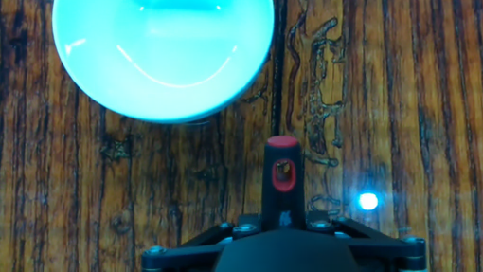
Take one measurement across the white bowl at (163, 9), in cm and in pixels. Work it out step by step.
Actual size ≈ 15.4 cm
Edges: (53, 27), (273, 27)
Apparent size = 273 - 53 = 220 px
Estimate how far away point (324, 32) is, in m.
0.389
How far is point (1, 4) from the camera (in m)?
0.370
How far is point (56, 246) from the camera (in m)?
0.347
